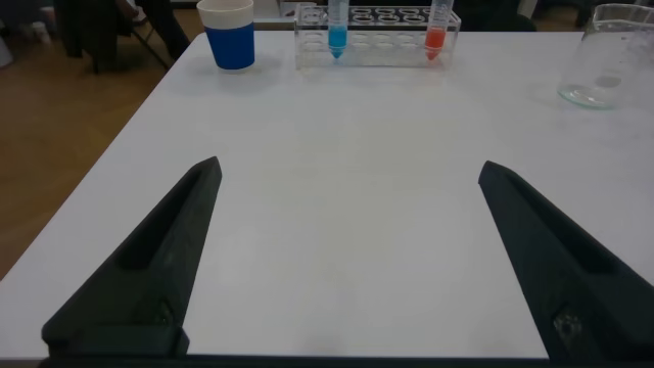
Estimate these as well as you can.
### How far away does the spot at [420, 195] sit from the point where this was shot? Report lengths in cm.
Maybe 31.1 centimetres.

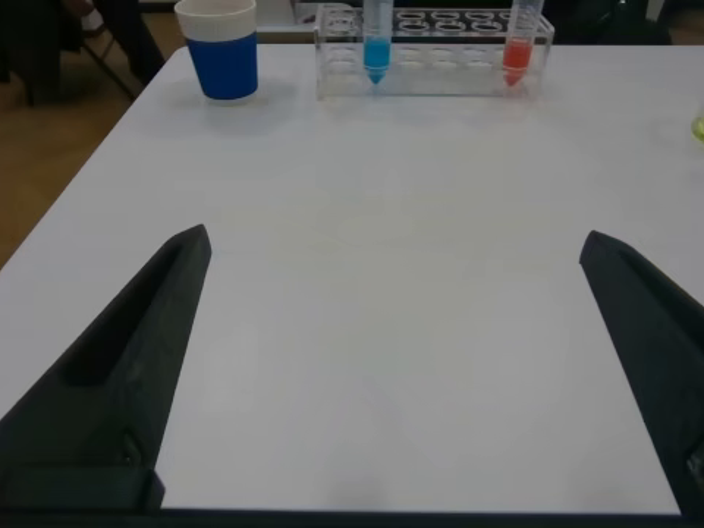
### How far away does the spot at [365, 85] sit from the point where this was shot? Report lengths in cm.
Maybe 51.0 centimetres.

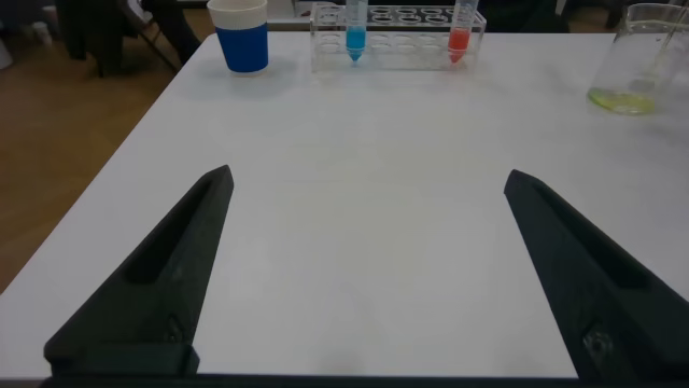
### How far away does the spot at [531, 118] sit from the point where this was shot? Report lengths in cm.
Maybe 41.8 centimetres.

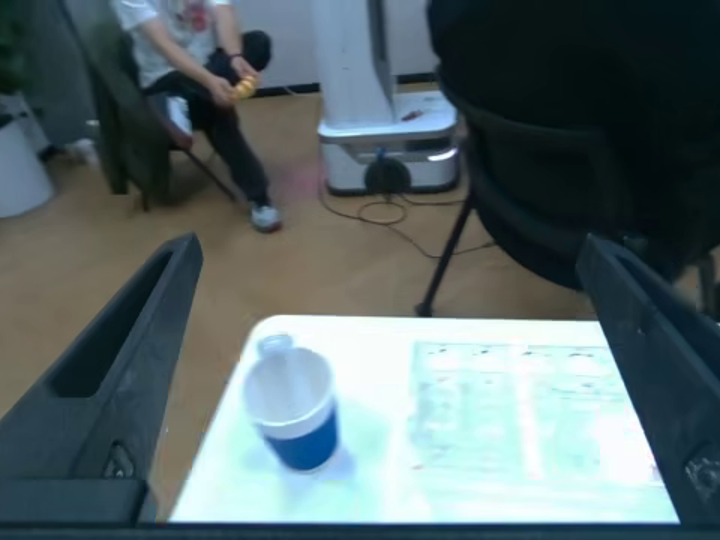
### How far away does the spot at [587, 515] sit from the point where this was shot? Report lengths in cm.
Maybe 36.3 centimetres.

